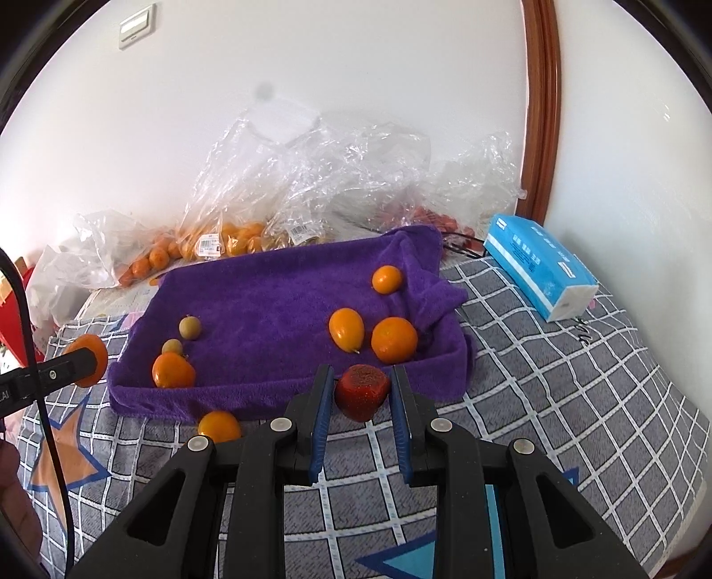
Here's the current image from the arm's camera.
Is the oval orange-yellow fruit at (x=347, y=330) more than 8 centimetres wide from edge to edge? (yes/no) no
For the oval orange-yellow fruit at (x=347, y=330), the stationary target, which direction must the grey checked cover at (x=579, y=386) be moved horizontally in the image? left
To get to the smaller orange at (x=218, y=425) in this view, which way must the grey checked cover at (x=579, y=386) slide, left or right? left
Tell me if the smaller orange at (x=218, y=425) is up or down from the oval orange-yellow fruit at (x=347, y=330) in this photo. down
